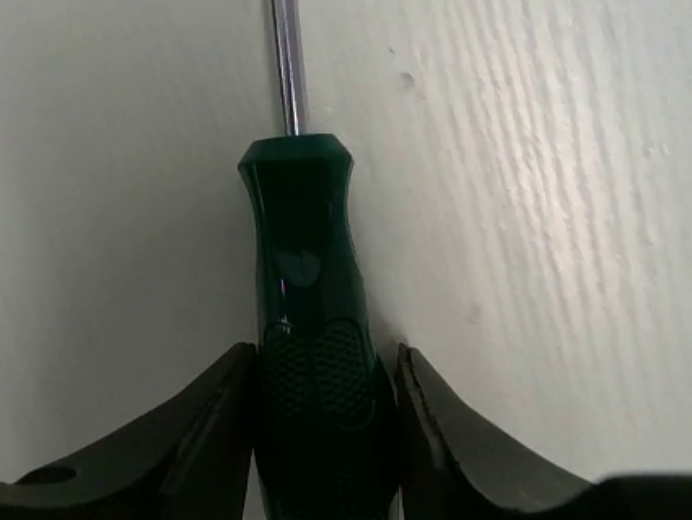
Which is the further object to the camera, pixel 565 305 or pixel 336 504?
pixel 565 305

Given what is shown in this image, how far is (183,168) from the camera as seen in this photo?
0.143 metres

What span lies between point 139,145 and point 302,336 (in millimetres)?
57

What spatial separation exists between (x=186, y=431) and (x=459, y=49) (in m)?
0.095

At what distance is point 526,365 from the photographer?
0.148 m

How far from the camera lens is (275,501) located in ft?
0.424

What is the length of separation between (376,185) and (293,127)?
0.072ft

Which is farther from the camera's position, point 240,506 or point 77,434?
point 77,434

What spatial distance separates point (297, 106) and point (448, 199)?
0.039m

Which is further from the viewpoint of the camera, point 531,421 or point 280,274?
point 531,421

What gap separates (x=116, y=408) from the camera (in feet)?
0.501

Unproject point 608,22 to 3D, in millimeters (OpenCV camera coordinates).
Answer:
(55, -50, 135)

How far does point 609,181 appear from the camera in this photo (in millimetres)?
141

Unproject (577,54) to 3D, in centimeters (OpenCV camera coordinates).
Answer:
(4.9, -4.4, 13.6)

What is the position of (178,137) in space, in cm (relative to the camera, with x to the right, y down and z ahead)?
(-3.7, -2.7, 14.2)

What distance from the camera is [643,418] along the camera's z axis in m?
0.149

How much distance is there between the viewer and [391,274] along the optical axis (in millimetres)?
145

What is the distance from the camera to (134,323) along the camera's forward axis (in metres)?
0.149

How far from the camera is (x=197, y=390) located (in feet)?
0.367

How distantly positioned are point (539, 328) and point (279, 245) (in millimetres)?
64

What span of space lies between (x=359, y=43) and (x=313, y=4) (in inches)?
0.49
